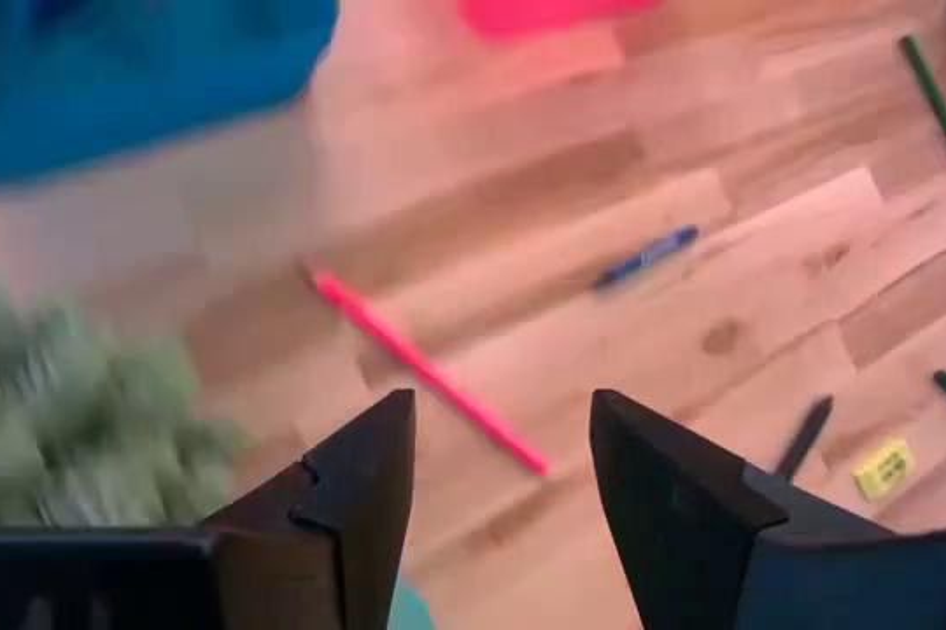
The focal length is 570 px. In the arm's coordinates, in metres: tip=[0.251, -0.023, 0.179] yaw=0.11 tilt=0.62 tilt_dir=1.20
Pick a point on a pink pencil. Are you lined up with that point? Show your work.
Pink pencil: pixel (428, 370)
Going straight down, the gripper lands at: (362, 425)
Offset right in the image ~ 0.034 m
Offset up in the image ~ 0.029 m
Image right, in the arm's axes = (cos(yaw), sin(yaw)) = (cos(0.11), sin(0.11)) = (0.994, 0.110)
Image up, in the arm's axes = (-sin(yaw), cos(yaw)) = (-0.110, 0.994)
Move = offset right * image right + offset up * image up = 0.034 * (0.994, 0.110) + 0.029 * (-0.110, 0.994) = (0.031, 0.033) m
Goal = tip + move = (0.251, -0.023) + (0.031, 0.033) = (0.282, 0.010) m
Distance to move = sqrt(0.031**2 + 0.033**2) = 0.045 m
Lined up (within 0.02 m)? 0.045 >= 0.02, so no
